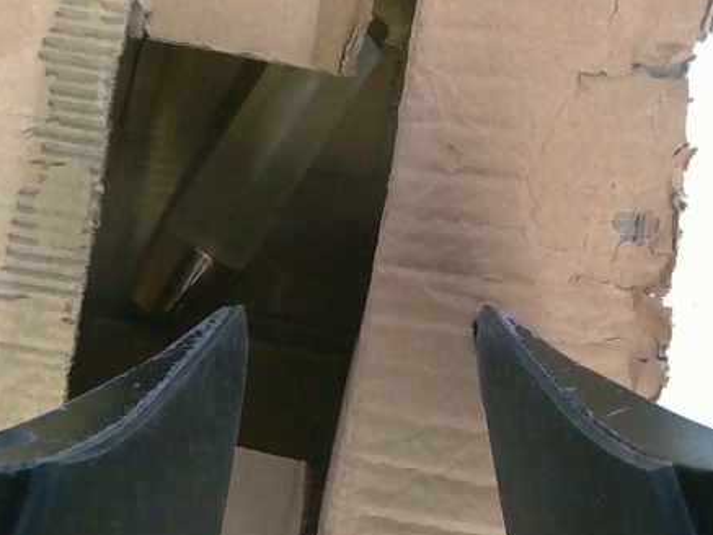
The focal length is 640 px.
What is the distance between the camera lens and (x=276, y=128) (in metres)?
0.337

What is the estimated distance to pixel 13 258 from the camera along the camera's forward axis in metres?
0.178

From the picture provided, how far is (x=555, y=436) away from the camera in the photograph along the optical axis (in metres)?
0.088

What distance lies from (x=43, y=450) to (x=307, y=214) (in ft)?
0.900

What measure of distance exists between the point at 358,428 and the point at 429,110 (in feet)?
0.294

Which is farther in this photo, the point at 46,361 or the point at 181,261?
the point at 181,261

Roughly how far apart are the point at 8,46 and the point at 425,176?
12.3cm

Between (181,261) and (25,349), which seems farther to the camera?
(181,261)

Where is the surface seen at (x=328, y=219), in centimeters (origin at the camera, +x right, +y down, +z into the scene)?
(-1.5, -2.6, 34.4)

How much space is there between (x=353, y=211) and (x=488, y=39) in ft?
0.573

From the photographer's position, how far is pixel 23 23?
180 mm

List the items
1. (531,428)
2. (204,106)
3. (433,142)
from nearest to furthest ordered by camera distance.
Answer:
(531,428) → (433,142) → (204,106)

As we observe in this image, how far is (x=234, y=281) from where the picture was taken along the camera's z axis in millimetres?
344

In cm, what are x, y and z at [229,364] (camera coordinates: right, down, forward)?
(-2.6, 2.0, 13.1)

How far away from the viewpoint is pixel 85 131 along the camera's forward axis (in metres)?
0.181

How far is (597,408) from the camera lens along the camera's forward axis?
0.288 feet

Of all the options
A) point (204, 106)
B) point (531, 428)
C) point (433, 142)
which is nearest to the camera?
point (531, 428)

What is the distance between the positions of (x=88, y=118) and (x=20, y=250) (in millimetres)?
42

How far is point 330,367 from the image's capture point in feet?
1.115

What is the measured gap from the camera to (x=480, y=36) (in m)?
0.177

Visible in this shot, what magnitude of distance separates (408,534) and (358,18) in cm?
14.7

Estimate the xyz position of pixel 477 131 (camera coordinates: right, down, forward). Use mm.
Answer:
(34, -38, 176)

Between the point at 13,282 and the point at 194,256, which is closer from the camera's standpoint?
the point at 13,282
